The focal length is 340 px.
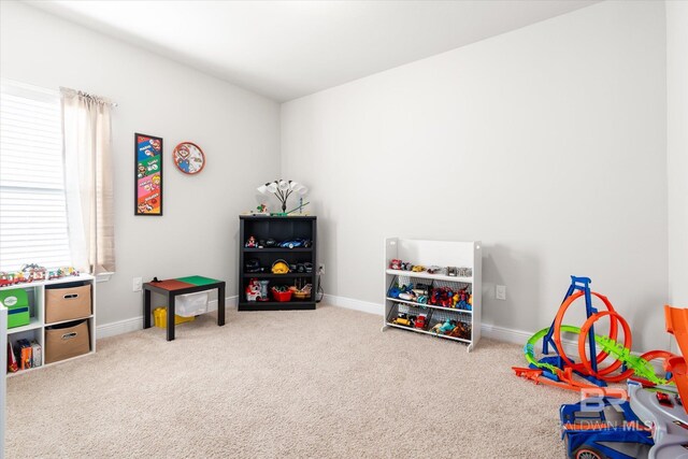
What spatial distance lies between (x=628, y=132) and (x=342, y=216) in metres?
2.49

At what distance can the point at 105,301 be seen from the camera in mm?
2793

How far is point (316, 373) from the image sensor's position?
2150 millimetres

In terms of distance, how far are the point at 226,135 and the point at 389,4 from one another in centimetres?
213

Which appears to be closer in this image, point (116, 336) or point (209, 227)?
point (116, 336)

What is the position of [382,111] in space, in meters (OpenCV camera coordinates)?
(0.39, -1.19, 3.42)

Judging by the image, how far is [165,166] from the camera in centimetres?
317

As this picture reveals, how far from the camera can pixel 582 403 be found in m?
1.53

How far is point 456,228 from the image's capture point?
2.98m

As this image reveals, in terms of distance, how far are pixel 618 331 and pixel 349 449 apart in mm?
2083

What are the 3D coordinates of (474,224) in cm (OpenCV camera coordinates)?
(111, -5, 288)

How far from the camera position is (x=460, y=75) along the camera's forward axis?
2928 millimetres

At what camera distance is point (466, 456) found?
1412 mm

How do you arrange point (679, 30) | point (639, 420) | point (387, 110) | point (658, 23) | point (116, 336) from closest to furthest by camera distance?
point (639, 420)
point (679, 30)
point (658, 23)
point (116, 336)
point (387, 110)

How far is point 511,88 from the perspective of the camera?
2.68m

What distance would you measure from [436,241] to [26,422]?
2.83 meters

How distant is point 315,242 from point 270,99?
188 centimetres

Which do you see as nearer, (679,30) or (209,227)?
(679,30)

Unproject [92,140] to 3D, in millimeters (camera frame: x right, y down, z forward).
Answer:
(-1955, -695, 2637)

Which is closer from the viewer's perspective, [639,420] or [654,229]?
[639,420]

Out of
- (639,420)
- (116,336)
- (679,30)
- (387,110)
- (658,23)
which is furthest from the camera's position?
(387,110)

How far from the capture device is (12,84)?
7.58 ft

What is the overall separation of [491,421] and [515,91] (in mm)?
2344
